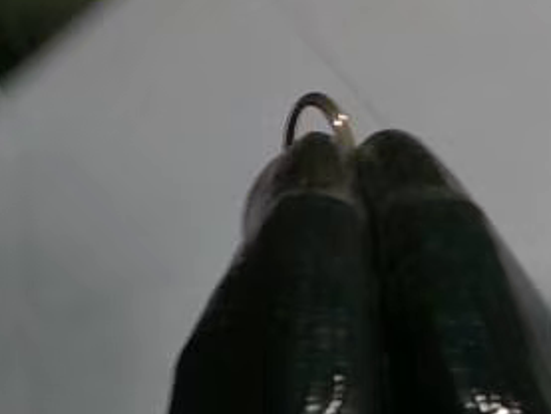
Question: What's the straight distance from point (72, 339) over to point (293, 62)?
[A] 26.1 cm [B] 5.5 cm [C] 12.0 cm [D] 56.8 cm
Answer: [C]

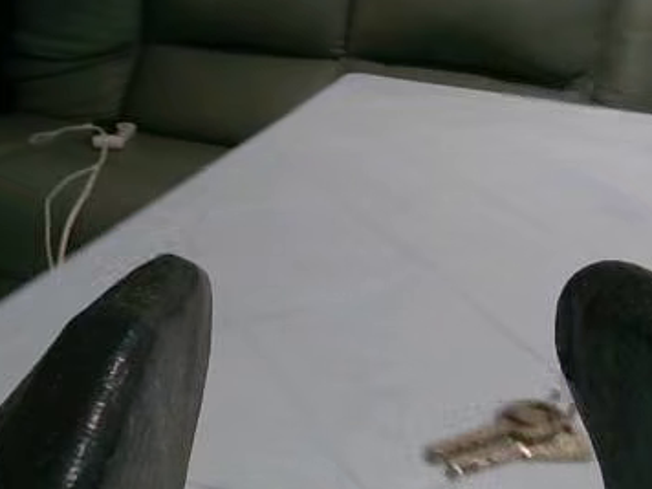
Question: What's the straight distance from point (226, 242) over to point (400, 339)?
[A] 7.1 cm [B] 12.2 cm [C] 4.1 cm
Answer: [B]

